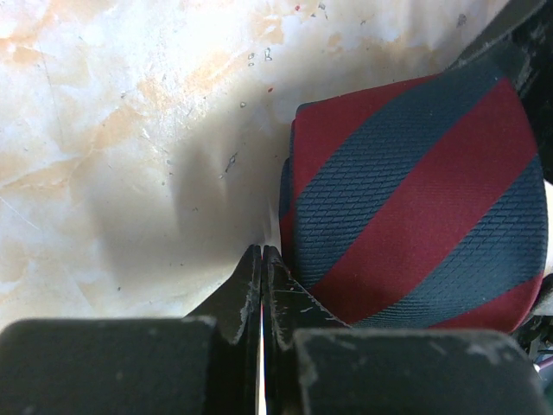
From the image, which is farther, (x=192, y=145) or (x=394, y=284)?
(x=192, y=145)

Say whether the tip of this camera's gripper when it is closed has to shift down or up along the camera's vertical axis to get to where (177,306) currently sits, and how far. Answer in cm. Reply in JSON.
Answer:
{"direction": "down", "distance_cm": 1.8}

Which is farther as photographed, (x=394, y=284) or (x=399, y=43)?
(x=399, y=43)

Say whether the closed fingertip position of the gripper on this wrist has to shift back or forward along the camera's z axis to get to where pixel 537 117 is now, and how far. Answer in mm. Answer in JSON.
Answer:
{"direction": "forward", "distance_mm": 28}

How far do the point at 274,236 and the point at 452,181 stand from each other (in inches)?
3.05

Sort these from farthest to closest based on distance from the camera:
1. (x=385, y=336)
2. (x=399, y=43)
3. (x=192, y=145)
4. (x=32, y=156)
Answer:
(x=399, y=43) → (x=192, y=145) → (x=32, y=156) → (x=385, y=336)

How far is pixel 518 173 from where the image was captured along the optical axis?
94mm

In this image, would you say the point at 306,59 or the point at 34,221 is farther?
the point at 306,59

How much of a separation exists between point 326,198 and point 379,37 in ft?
0.30

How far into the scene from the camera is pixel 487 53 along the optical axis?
0.16 m

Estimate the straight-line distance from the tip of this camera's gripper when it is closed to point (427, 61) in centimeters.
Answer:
12.1

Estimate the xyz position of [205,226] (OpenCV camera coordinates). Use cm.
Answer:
(-2.6, 0.7, 13.5)

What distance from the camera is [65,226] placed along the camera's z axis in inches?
4.21

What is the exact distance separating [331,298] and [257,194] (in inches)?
2.13

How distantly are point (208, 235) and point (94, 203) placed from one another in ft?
0.14

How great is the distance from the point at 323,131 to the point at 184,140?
45mm

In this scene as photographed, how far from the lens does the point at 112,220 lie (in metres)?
0.12

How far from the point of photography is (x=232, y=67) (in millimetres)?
122

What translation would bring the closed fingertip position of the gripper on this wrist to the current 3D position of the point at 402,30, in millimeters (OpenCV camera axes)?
(60, -96, 13)

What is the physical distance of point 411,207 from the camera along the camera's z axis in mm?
99

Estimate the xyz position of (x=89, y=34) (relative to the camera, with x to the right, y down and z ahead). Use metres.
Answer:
(-0.049, -0.046, 0.096)

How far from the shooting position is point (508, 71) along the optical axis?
0.17 meters

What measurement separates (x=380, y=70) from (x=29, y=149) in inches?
5.35

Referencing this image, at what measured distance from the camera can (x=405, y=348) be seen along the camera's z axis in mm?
33

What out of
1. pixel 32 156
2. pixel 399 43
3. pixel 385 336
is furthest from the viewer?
pixel 399 43

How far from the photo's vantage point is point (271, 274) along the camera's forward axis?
112 mm

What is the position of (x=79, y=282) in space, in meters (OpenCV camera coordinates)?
(-0.062, 0.024, 0.115)
